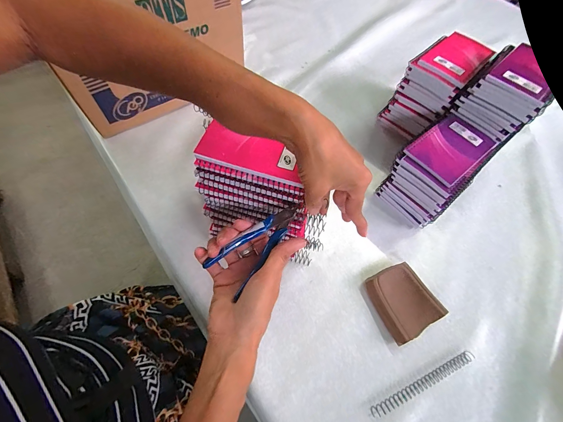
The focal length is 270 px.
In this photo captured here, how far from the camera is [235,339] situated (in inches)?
9.74

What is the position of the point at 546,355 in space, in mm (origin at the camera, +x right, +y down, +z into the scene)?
(357, 195, 361)

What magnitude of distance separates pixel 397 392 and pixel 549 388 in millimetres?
204

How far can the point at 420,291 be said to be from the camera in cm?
38.2

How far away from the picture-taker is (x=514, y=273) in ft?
1.380

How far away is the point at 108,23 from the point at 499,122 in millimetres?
500

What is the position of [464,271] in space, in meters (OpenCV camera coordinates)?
(0.288, 0.095, 0.422)

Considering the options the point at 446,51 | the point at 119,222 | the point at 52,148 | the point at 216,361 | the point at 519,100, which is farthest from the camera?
the point at 52,148

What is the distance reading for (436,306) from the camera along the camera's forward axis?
373mm

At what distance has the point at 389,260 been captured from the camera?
0.416m

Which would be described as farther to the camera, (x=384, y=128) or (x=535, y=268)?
(x=384, y=128)

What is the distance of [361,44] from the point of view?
690 mm

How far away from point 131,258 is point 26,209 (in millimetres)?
616

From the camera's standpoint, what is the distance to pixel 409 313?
1.195 feet

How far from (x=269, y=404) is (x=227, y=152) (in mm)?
301

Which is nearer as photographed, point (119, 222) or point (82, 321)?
point (82, 321)

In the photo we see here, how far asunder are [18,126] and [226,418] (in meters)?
2.197

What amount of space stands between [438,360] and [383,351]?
2.89 inches

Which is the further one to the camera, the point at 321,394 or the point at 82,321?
the point at 82,321

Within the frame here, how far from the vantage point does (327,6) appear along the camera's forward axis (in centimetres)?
80.0

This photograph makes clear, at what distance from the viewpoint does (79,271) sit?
1.204 meters

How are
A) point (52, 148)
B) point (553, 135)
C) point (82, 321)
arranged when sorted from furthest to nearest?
point (52, 148), point (553, 135), point (82, 321)

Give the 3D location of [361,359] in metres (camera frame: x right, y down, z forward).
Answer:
(0.103, 0.193, 0.349)
